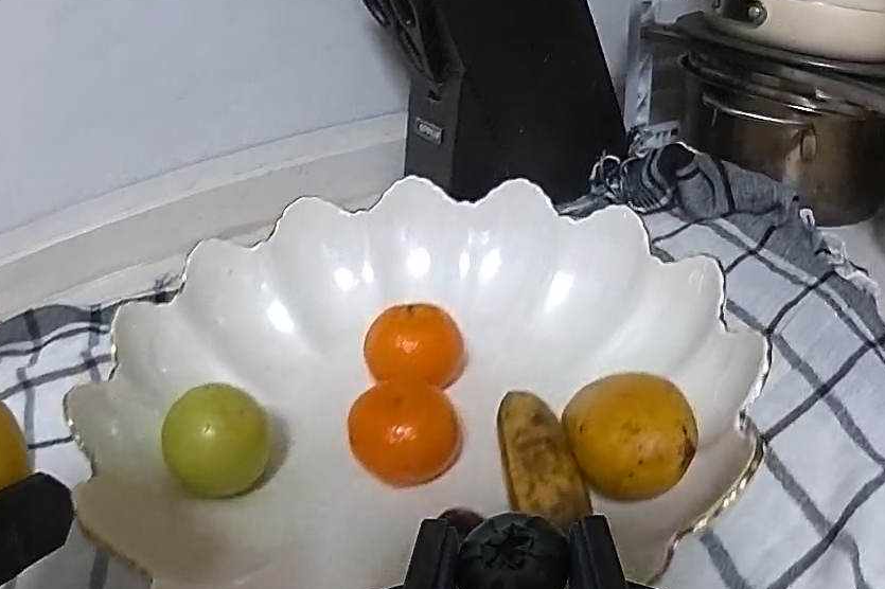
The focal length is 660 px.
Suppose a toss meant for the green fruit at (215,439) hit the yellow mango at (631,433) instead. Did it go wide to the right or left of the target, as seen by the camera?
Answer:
Right.
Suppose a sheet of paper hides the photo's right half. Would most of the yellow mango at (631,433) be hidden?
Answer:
Yes.
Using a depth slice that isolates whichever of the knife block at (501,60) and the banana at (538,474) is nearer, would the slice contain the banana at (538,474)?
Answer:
Yes.
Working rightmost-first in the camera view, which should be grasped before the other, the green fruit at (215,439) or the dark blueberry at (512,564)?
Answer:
The dark blueberry.
